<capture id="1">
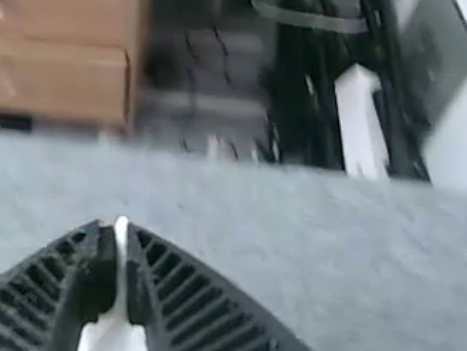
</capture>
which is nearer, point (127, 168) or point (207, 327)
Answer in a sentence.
Out of point (127, 168) and point (207, 327), closest to the camera is point (207, 327).
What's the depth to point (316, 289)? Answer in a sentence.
Judging by eye, point (316, 289) is 16.2 inches from the camera.
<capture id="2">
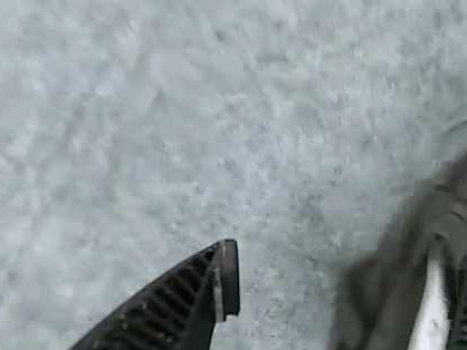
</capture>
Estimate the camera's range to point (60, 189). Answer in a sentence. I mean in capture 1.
The distance from the camera to point (60, 189) is 16.7 inches.
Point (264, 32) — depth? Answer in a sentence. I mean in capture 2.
The camera depth at point (264, 32) is 7.1 inches.
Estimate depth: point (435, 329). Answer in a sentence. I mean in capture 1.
Along the camera's viewing axis, point (435, 329) is 16.1 inches out.
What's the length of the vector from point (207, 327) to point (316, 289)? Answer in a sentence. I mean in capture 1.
distance from point (207, 327) to point (316, 289) is roughly 12.6 inches
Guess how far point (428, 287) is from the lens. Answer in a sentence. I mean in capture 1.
The camera depth at point (428, 287) is 16.7 inches.
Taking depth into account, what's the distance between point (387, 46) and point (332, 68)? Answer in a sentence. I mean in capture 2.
A string stretched from point (387, 46) to point (332, 68) would measure 0.9 inches.
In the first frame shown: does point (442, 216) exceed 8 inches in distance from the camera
yes
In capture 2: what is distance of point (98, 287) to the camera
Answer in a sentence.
Seen from the camera, point (98, 287) lies at a depth of 6.9 inches.
